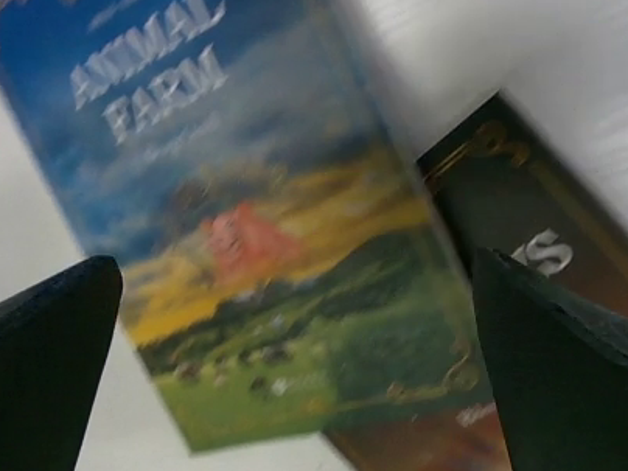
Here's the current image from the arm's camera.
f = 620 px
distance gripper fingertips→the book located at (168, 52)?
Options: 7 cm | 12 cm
12 cm
